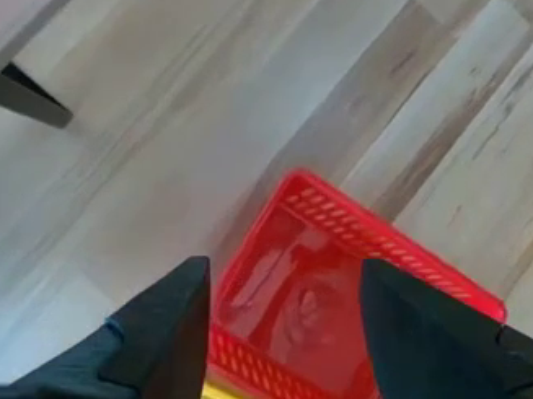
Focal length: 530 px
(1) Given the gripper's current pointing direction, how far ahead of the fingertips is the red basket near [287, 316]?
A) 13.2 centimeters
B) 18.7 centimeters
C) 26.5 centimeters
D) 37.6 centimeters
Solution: B
